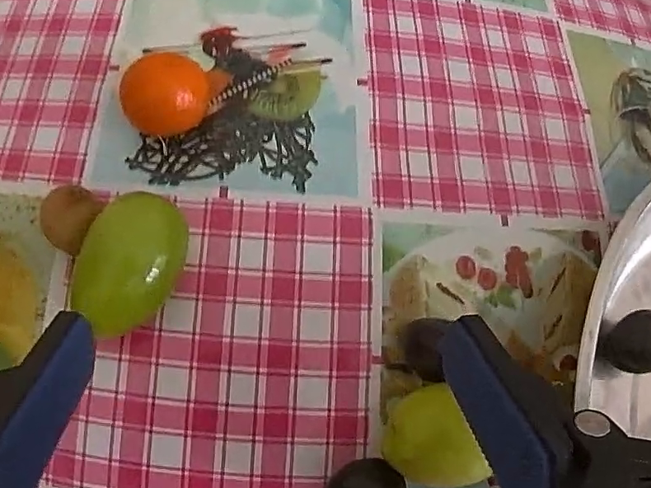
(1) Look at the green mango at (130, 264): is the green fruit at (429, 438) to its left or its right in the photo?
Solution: Right.
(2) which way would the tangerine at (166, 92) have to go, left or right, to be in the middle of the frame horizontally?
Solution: Right.
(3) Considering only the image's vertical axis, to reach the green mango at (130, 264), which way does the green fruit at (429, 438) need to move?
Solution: Up.
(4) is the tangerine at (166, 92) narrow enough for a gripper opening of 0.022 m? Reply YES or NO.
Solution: NO.
